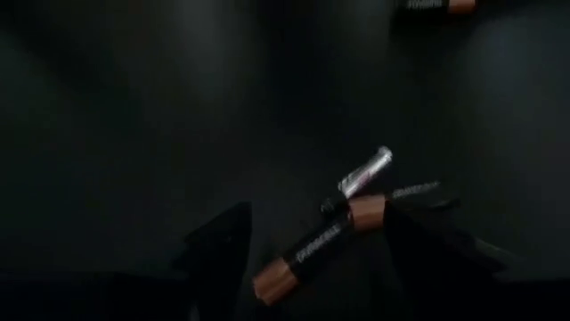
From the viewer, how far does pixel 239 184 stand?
152 mm

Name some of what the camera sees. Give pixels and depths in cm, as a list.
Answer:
- silver battery [365, 174]: 14.3 cm
- dark copper-ended battery [306, 254]: 12.3 cm

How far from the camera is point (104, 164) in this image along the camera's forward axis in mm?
165

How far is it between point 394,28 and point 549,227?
5.63 inches

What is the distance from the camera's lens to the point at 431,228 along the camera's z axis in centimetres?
8.0

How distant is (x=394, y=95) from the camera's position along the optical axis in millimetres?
170

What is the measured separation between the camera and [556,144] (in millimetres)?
148

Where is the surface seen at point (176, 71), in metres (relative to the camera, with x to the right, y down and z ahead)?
(-0.074, -0.060, 0.193)

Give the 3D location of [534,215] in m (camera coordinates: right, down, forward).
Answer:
(0.114, 0.025, 0.134)

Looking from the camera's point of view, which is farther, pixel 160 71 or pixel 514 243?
pixel 160 71

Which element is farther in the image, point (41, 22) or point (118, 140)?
point (41, 22)

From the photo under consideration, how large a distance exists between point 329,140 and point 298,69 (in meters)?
0.056

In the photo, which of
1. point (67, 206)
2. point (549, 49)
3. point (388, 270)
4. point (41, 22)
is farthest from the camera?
point (41, 22)

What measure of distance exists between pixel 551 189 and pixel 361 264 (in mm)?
99

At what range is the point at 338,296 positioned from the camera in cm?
12.5

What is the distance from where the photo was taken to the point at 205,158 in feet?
0.528

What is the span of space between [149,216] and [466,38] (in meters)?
0.218

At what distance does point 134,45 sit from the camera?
208mm
